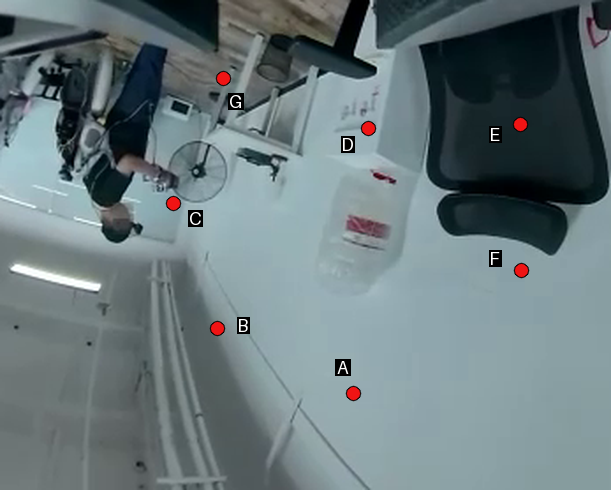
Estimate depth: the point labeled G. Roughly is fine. 2.4 m.
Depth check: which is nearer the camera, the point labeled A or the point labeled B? The point labeled A.
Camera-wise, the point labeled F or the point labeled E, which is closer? The point labeled E.
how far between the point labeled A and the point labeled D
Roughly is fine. 1.1 m.
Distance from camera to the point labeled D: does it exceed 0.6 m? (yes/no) Yes.
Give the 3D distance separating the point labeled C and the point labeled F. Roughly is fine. 4.8 m.
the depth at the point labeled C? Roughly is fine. 4.3 m.
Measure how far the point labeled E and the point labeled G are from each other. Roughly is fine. 2.9 m.
